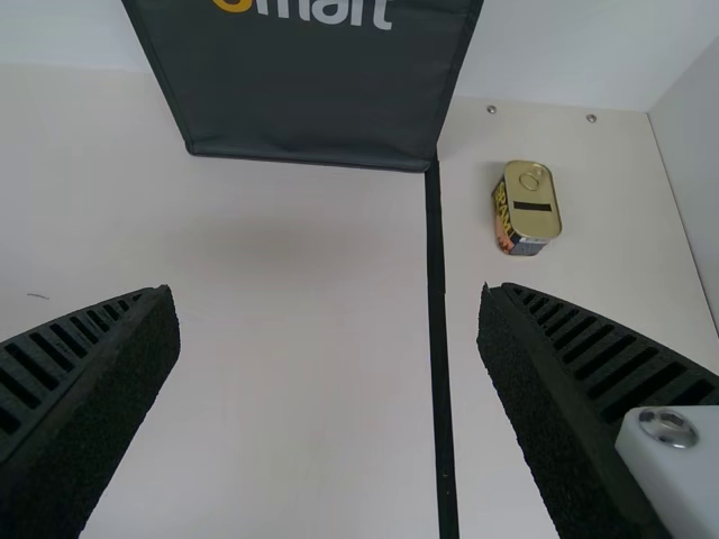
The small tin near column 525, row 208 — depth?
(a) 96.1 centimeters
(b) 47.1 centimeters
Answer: b
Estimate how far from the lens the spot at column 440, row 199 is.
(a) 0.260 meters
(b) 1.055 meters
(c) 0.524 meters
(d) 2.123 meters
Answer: c
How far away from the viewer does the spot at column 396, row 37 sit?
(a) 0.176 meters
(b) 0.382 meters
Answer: b
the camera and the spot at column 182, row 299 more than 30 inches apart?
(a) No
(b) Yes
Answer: a
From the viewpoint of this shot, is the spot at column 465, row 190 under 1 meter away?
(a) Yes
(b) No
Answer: a
